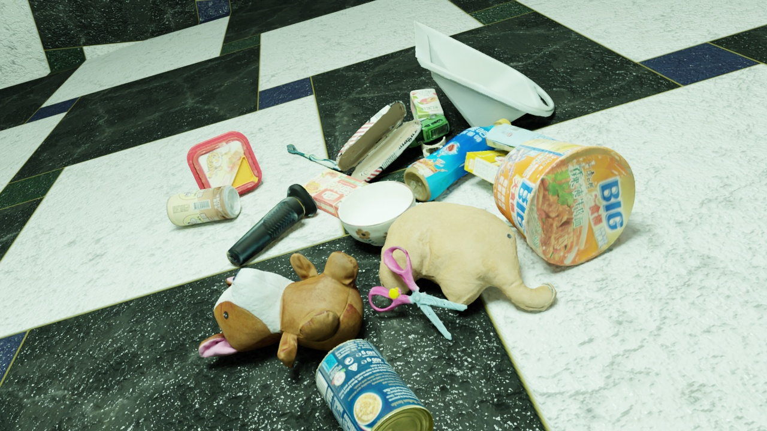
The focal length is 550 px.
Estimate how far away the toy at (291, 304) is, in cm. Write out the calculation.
Edges: (213, 310), (363, 310)
True size ≈ 18.1 cm
Size in the image = 363 - 213 = 150 px
Distance from the camera = focal length · true size / size in the image = 550 · 18.1 / 150 = 66.4 cm
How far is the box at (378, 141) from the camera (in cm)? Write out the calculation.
Edges: (339, 169), (404, 107)
True size ≈ 15.9 cm
Size in the image = √((404 - 339)² + (169 - 107)²) = 90 px
Distance from the camera = focal length · true size / size in the image = 550 · 15.9 / 90 = 97.2 cm
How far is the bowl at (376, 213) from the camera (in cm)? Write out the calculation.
Edges: (400, 182), (356, 239)
True size ≈ 10.7 cm
Size in the image = √((400 - 356)² + (239 - 182)²) = 72 px
Distance from the camera = focal length · true size / size in the image = 550 · 10.7 / 72 = 81.7 cm
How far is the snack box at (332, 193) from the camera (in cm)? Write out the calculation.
Edges: (352, 176), (319, 209)
True size ≈ 7.8 cm
Size in the image = √((352 - 319)² + (209 - 176)²) = 47 px
Distance from the camera = focal length · true size / size in the image = 550 · 7.8 / 47 = 91.3 cm
